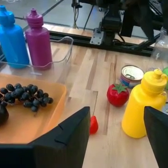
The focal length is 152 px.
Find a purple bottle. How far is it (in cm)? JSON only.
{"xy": [38, 39], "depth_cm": 47.4}
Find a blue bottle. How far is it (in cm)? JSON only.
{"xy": [10, 37], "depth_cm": 45.6}
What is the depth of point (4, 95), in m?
0.406
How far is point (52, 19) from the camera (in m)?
3.231
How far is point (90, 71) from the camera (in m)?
0.583
